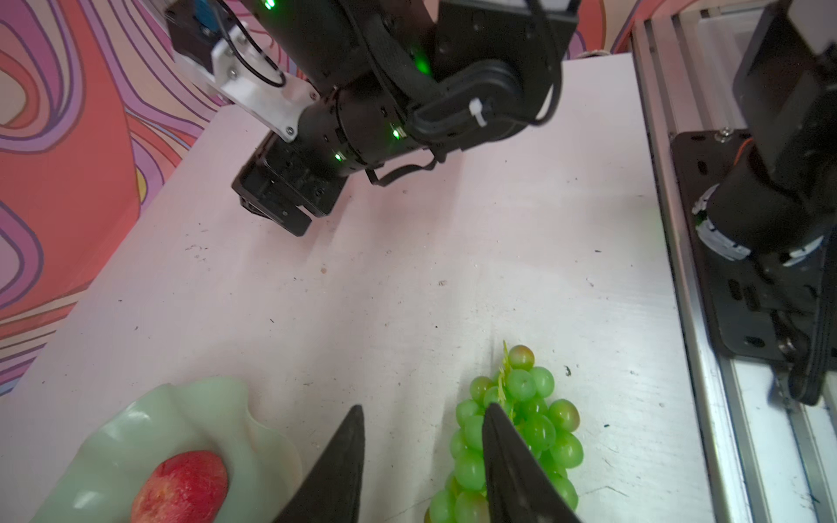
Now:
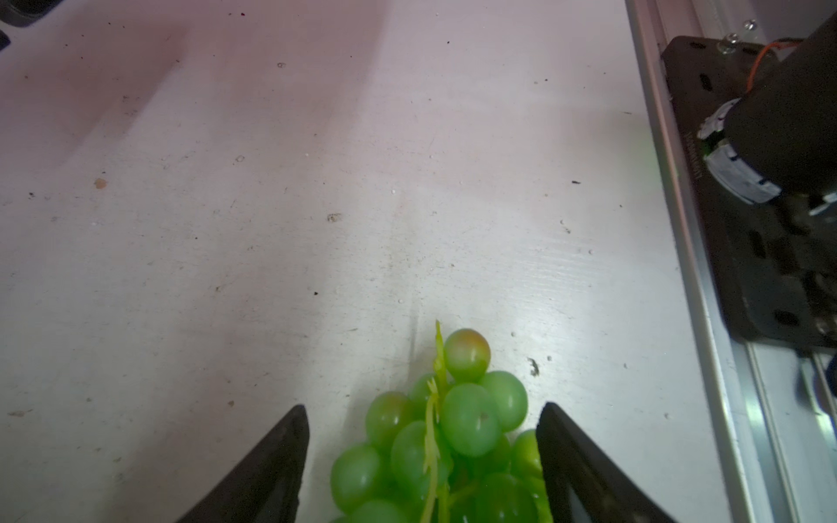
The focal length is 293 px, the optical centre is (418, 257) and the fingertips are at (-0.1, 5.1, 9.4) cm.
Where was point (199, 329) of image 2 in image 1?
[379, 346]
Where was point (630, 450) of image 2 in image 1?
[632, 424]
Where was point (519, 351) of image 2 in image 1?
[558, 361]
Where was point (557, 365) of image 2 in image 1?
[583, 370]
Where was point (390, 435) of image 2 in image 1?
[482, 395]
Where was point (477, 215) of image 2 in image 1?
[529, 277]
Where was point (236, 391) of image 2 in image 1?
[400, 377]
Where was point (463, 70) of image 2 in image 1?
[518, 179]
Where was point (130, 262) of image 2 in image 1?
[342, 311]
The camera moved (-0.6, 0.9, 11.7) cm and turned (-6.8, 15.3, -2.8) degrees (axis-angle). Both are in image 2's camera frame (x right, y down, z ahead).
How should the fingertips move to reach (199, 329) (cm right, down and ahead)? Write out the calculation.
Same point in image 1: (379, 346)
Lens distortion: small
Corrected for the turn = (379, 346) rotated by (6.8, -15.3, 2.8) degrees = (293, 310)
Disparity in x = 293 - 199 = 94 px
Pixels from centre = 293 - 418 = -125 px
Depth = (focal length * move right - pixels from centre * move ahead) / disparity = (293 * (-0.6) - (-125) * 11.7) / 94 = (-175.8 - (-1462.5)) / 94 = 1286.7 / 94 = 13.7 cm
Right of the camera ~ -10.3 cm
Down from the camera ~ 3.1 cm
From the fingertips = (right, down, depth) - fingertips = (-10.3, 3.1, 13.7) - (-0.1, 5.1, 9.4) = (-10.2, -2.0, 4.3) cm
Between the fingers? no
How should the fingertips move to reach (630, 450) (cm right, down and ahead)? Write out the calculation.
Same point in image 1: (632, 424)
Lens distortion: small
Corrected for the turn = (632, 424) rotated by (6.8, -15.3, 2.8) degrees = (516, 369)
Disparity in x = 516 - 630 = -114 px
Pixels from centre = 516 - 418 = 98 px
Depth = (focal length * move right - pixels from centre * move ahead) / disparity = (293 * (-0.6) - 98 * 11.7) / (-114) = (-175.8 - 1146.6) / (-114) = -1322.4 / (-114) = 11.6 cm
Right of the camera ~ 8.4 cm
Down from the camera ~ 7.1 cm
From the fingertips = (right, down, depth) - fingertips = (8.4, 7.1, 11.6) - (-0.1, 5.1, 9.4) = (8.5, 2.0, 2.2) cm
Between the fingers? no
